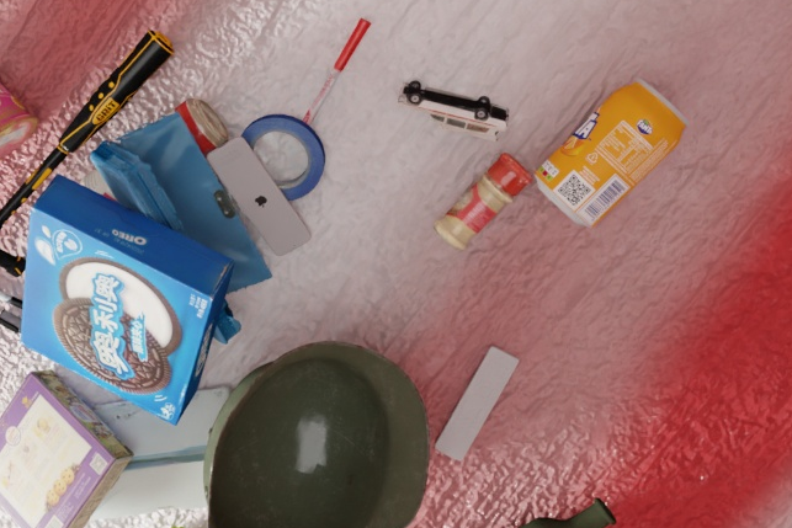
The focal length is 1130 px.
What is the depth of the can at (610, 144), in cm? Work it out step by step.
Endpoints: (665, 97), (556, 207)
Actual size ≈ 15.2 cm
Size in the image = sqrt((665 - 556)^2 + (207 - 97)^2) = 155 px
Depth = focal length * actual size / size in the image = 1130 * 15.2 / 155 = 110.8 cm
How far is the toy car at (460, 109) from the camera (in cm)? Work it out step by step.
Endpoints: (401, 90), (507, 125)
Actual size ≈ 11.3 cm
Size in the image = sqrt((507 - 401)^2 + (125 - 90)^2) = 112 px
Depth = focal length * actual size / size in the image = 1130 * 11.3 / 112 = 114.0 cm
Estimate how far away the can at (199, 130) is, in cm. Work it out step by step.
Endpoints: (96, 191), (217, 112)
Actual size ≈ 15.1 cm
Size in the image = sqrt((217 - 96)^2 + (191 - 112)^2) = 145 px
Depth = focal length * actual size / size in the image = 1130 * 15.1 / 145 = 117.7 cm
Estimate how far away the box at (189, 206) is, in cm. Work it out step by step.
Endpoints: (135, 129), (238, 332)
Actual size ≈ 23.2 cm
Size in the image = sqrt((238 - 135)^2 + (332 - 129)^2) = 228 px
Depth = focal length * actual size / size in the image = 1130 * 23.2 / 228 = 115.0 cm
